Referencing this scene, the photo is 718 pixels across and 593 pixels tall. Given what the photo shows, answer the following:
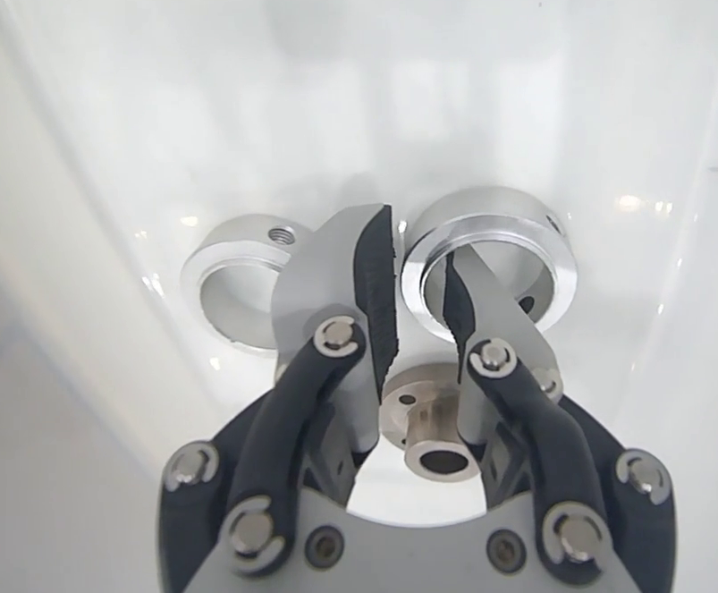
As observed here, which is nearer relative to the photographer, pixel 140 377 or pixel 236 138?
pixel 236 138

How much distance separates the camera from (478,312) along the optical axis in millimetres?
101

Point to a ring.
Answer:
(490,238)

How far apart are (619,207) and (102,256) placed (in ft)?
0.543

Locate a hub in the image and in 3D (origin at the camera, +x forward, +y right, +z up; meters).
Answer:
[430,438], at (0.156, 0.026, -0.050)

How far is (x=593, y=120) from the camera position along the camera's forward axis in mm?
95

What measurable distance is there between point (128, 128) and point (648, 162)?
0.461 feet

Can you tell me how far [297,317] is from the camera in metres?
0.102

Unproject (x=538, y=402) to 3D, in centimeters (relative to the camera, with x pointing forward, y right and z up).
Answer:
(7.9, 3.4, -2.0)

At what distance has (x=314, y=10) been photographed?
0.092 m

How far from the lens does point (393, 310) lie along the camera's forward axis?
4.51 inches

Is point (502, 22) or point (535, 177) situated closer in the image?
point (502, 22)

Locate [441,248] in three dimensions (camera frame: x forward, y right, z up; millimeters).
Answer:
(115, 22, 13)

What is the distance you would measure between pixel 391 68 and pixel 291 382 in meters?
0.074

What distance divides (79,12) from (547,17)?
111mm

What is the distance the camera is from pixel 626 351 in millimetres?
141

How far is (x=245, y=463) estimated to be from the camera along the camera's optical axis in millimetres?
76

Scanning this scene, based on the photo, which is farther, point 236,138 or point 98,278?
point 98,278

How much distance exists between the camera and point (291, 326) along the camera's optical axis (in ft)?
0.332
